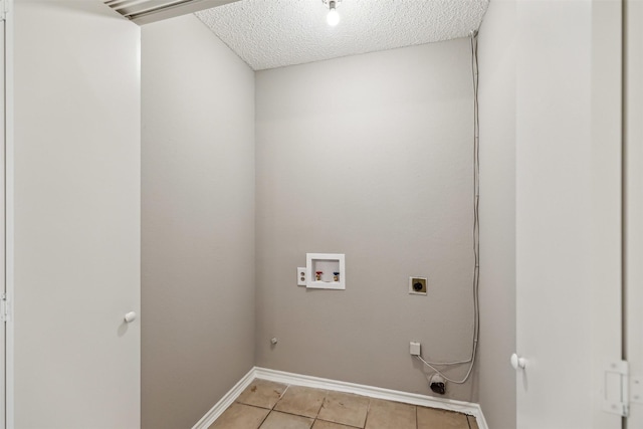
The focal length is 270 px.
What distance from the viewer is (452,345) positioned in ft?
6.27

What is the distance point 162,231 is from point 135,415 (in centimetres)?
84

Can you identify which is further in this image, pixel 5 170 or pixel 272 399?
pixel 272 399

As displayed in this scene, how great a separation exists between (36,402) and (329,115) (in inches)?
83.8

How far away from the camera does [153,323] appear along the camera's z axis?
4.60 ft

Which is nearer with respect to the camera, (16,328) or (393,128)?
(16,328)

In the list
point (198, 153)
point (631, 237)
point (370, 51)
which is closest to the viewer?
point (631, 237)

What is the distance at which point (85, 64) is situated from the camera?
0.95m

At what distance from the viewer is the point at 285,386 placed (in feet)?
7.14

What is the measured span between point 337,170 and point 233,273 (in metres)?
1.14

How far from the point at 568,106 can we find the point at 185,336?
1.96 metres

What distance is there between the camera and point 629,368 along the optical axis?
1.63 ft

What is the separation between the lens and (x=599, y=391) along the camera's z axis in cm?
51

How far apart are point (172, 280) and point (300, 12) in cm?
179

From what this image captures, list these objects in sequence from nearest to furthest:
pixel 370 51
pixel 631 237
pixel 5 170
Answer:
pixel 631 237
pixel 5 170
pixel 370 51

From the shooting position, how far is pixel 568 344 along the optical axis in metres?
0.60

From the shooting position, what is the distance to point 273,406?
193 centimetres

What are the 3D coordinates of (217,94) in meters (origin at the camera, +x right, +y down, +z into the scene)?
(-0.74, -0.85, 1.91)

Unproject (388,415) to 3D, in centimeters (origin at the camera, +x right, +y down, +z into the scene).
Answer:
(46, 139, 184)

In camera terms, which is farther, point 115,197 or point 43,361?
point 115,197

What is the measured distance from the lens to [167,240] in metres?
1.50

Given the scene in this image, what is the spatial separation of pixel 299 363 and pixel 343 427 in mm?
597

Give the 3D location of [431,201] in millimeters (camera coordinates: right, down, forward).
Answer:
(804, -95, 1955)
